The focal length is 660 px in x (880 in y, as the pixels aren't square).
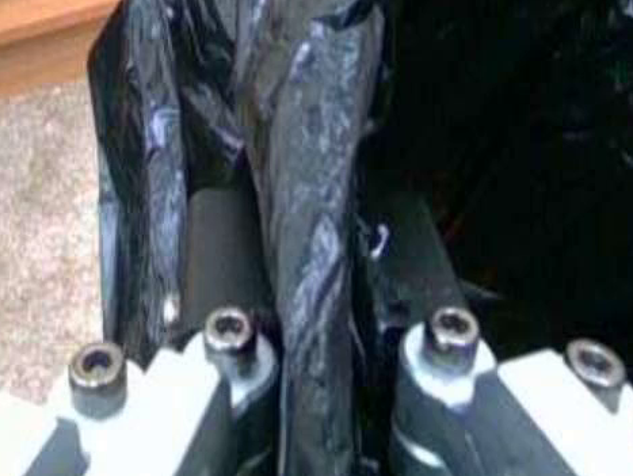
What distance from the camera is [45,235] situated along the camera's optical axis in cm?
57.9

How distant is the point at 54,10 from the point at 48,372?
30.3cm

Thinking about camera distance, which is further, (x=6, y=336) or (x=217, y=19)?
(x=6, y=336)

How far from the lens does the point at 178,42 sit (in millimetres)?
146

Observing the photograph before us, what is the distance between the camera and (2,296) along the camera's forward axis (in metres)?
0.546

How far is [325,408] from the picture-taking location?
0.093 meters

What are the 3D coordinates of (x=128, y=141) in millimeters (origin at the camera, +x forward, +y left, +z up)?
(148, 44, 17)

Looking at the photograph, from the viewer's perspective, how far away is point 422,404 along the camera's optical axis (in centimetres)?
9.5

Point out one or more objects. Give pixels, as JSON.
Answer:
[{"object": "black bag", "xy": [536, 30]}]

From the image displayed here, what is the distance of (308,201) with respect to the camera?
3.83 inches

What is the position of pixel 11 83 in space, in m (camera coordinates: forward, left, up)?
(0.675, 0.330, 0.125)

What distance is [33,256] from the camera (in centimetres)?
56.6

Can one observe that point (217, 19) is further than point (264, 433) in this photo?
Yes

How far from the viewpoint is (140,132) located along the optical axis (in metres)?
0.144

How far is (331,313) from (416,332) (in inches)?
0.55

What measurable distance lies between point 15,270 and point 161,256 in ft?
1.602
